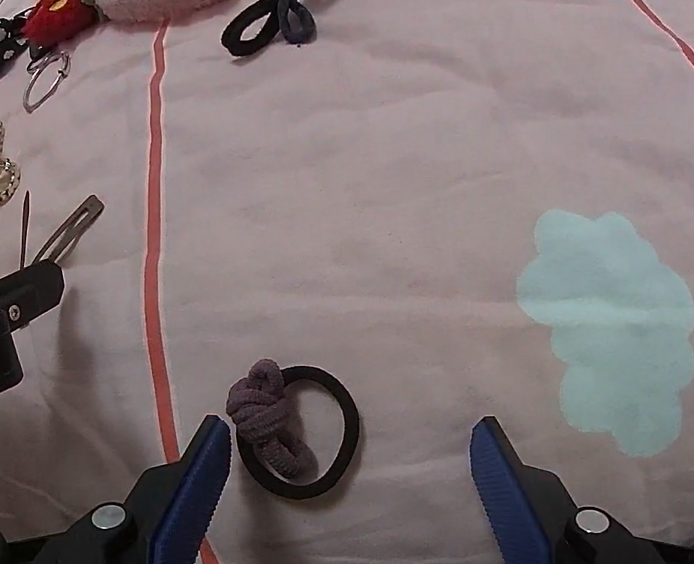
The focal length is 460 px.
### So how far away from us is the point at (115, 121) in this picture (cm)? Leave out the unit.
20.1

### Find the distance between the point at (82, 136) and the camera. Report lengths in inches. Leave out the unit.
8.1

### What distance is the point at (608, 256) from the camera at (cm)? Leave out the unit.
12.7

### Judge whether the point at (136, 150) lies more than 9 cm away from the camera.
Yep.

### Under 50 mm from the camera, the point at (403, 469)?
Nope.

